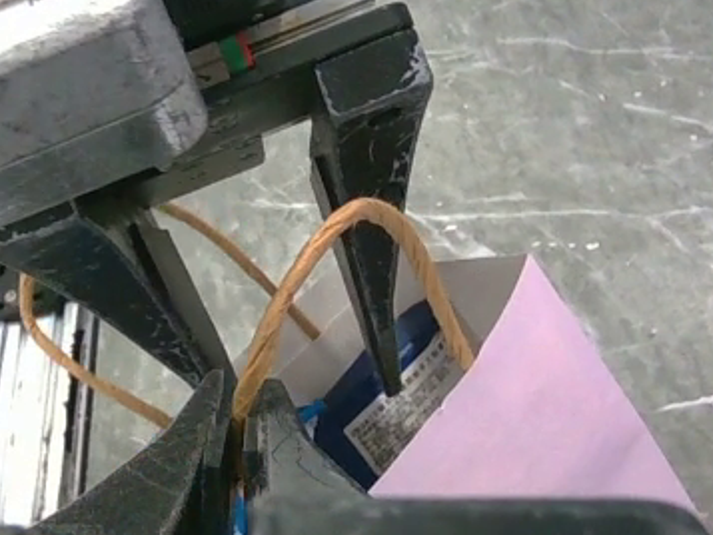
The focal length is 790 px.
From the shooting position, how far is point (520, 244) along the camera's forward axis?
471 mm

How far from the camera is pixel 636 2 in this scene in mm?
539

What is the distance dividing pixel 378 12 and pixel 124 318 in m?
0.093

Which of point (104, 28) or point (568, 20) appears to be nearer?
point (104, 28)

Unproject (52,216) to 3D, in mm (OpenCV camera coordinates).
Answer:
(-60, -10, 150)

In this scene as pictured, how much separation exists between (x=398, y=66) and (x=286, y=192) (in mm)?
393

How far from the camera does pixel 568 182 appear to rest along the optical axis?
483 millimetres

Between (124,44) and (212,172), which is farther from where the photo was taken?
(212,172)

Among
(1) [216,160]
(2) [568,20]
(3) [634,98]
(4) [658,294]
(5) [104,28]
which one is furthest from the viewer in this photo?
(2) [568,20]

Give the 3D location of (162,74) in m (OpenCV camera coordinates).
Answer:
(-0.024, -0.024, 0.096)

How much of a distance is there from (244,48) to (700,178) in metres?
0.374

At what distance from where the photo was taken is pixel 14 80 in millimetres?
89

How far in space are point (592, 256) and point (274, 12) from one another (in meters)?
0.336

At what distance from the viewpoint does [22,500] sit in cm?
47.6

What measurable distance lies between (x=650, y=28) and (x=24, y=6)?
502 millimetres

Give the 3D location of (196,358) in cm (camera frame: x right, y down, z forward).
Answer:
(-4.3, 2.5, 20.9)

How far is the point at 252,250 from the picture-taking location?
0.526m

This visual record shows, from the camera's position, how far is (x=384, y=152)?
0.577 ft

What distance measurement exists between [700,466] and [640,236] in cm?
13.1

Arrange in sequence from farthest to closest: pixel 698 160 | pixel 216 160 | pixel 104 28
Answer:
pixel 698 160
pixel 216 160
pixel 104 28

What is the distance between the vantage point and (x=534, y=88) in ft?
1.726

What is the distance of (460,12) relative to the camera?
58.2 centimetres

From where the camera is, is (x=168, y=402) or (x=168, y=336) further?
(x=168, y=402)
